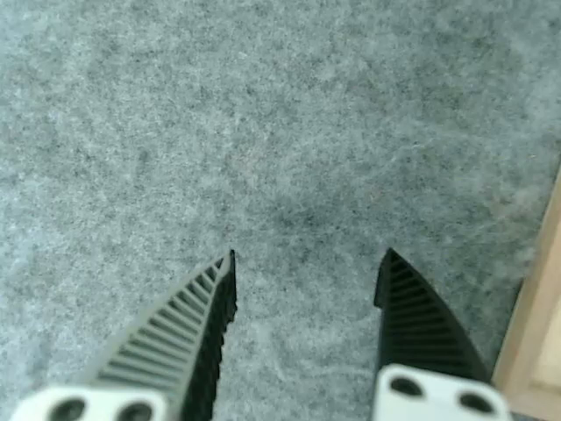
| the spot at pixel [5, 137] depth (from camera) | 15.6 cm |
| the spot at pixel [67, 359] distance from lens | 16.1 cm |
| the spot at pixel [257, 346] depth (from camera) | 16.3 cm |
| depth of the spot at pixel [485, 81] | 16.1 cm |
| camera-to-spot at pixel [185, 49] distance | 15.4 cm |
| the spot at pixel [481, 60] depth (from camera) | 16.0 cm |
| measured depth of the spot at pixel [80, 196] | 15.8 cm |
